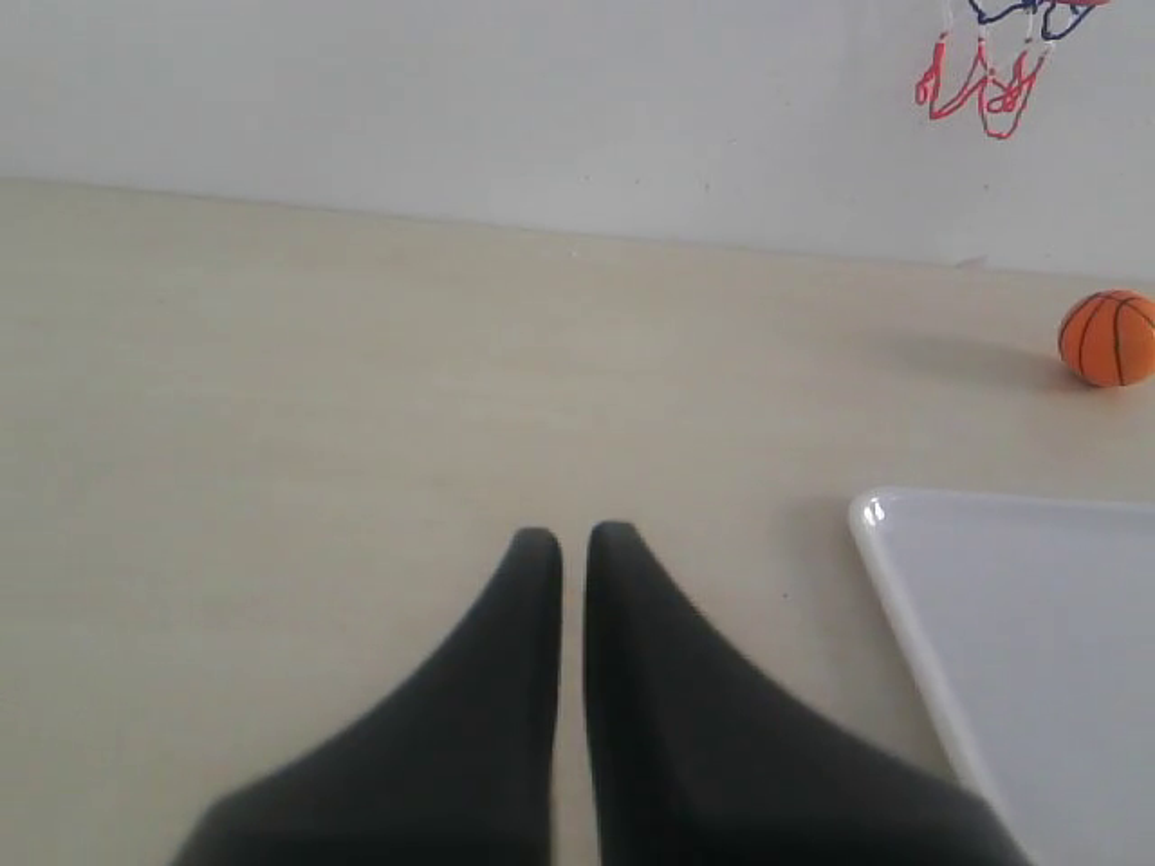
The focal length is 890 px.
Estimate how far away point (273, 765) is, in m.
0.294
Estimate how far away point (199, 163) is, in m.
0.672
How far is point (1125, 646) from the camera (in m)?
0.375
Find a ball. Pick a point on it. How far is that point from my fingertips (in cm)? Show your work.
Where the fingertips would meet: at (586, 629), depth ≈ 12.0 cm
Ball: at (1105, 336), depth ≈ 53.5 cm
Ahead = object depth − fingertip depth = 53.5 − 12.0 = 41.5 cm
Right of the fingertips ≈ 31.5 cm
Down from the fingertips ≈ -6.6 cm
Total distance = √(ahead² + right² + down²) = √(41.5² + 31.5² + (-6.6)²) = 52.5 cm
